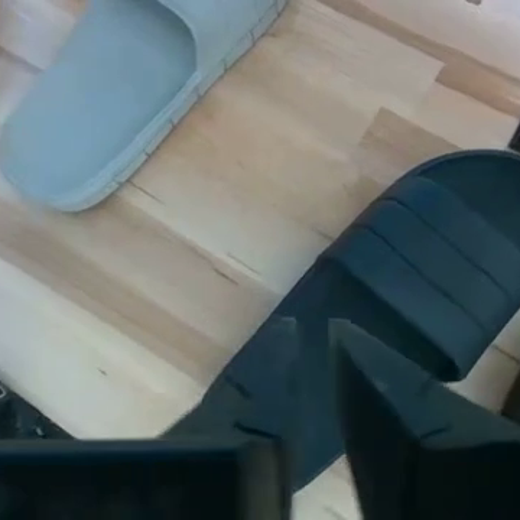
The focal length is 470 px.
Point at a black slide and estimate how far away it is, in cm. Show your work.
Location: (436, 265)
Opposite edges: (315, 265), (447, 381)
Apparent span = sqrt((447 - 315)**2 + (381 - 265)**2) = 176 px
Physical span ~ 8.8 cm
Distance from the camera = focal length * physical span / apparent span = 470 * 8.8 / 176 = 23.5 cm
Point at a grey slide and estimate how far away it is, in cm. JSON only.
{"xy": [152, 49], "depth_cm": 29.2}
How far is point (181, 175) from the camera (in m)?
0.30
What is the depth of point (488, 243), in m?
0.23
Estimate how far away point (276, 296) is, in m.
0.29
